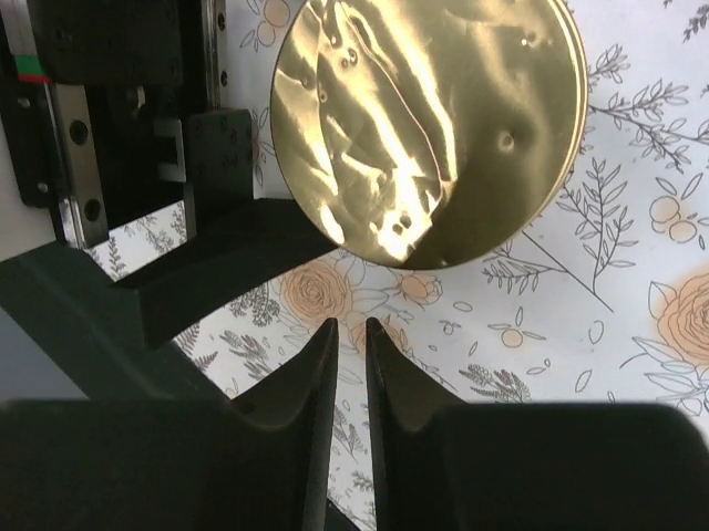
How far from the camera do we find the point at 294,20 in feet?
0.372

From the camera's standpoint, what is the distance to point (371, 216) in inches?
4.85

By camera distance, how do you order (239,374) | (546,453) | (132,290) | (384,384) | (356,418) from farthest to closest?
(239,374) > (356,418) > (132,290) > (384,384) > (546,453)

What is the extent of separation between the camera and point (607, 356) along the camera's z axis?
0.595ft

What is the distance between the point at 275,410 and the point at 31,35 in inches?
3.65

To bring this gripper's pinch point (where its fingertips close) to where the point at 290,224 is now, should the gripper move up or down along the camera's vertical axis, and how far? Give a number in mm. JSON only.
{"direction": "up", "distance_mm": 36}

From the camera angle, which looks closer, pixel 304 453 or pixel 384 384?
pixel 304 453

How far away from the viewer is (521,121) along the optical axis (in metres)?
0.101

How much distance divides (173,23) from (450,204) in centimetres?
9.7

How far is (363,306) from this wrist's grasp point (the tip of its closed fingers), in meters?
0.068

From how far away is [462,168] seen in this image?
11.0cm

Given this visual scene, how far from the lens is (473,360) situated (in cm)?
20.5

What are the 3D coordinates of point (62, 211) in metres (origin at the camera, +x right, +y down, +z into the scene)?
(-0.076, -0.015, 0.111)

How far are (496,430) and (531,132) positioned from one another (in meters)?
0.087

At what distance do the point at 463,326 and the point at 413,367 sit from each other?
0.358 ft

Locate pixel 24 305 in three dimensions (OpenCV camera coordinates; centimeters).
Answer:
(-25.5, 2.7, 33.2)

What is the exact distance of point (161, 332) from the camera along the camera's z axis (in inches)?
4.85

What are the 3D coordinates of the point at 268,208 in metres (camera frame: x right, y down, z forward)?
(-0.036, -0.026, 0.180)

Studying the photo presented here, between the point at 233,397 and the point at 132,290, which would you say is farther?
the point at 233,397

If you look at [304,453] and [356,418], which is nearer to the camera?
[304,453]

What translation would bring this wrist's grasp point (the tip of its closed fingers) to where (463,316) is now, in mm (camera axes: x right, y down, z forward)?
(51, 2, 50)

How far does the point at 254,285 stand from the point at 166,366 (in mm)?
182

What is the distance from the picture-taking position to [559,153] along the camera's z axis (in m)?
0.100

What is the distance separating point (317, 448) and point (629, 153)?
5.79 inches

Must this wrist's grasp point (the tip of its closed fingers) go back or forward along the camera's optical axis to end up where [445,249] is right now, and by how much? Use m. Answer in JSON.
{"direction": "back", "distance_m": 0.030}

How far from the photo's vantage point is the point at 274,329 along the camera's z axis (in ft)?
0.801

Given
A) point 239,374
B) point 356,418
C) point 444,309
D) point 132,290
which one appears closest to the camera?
point 132,290
